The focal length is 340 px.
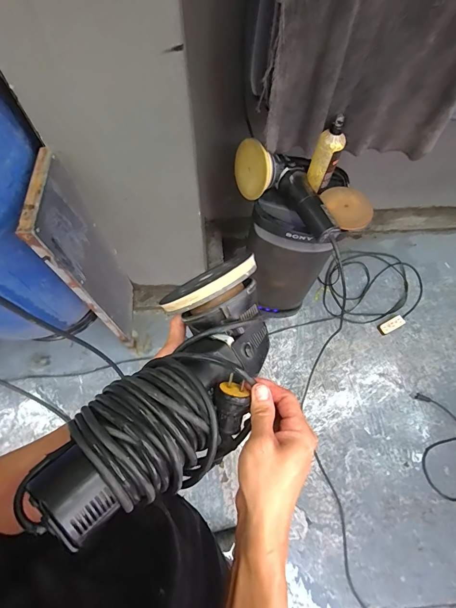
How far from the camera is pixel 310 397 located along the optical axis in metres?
1.281

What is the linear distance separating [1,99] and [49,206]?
207mm

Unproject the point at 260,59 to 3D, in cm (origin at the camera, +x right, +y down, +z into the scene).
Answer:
(6.3, -47.6, 66.7)

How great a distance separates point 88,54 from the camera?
1.835ft

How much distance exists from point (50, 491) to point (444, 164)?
160.4 cm

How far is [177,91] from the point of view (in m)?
0.633

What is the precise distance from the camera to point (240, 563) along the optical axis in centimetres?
26.6

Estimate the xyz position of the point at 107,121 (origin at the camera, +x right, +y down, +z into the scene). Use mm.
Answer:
(-234, -353, 661)

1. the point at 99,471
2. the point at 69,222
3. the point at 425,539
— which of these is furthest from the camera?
the point at 425,539

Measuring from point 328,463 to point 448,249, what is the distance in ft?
3.419

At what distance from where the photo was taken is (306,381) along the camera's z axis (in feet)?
4.225

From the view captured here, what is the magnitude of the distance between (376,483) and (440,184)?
1.177 m

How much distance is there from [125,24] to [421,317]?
53.65 inches

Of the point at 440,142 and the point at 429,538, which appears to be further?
the point at 440,142

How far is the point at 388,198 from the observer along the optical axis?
144.1 cm

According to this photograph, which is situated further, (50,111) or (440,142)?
(440,142)

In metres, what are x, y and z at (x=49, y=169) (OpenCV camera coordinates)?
(-0.357, -0.269, 0.685)

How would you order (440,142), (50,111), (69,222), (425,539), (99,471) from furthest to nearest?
(440,142) → (425,539) → (69,222) → (50,111) → (99,471)

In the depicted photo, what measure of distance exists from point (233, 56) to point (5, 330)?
0.994 m

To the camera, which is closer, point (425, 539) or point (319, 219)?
point (319, 219)

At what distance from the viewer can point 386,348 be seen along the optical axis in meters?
1.348

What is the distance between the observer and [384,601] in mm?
1055

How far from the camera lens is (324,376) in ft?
4.216
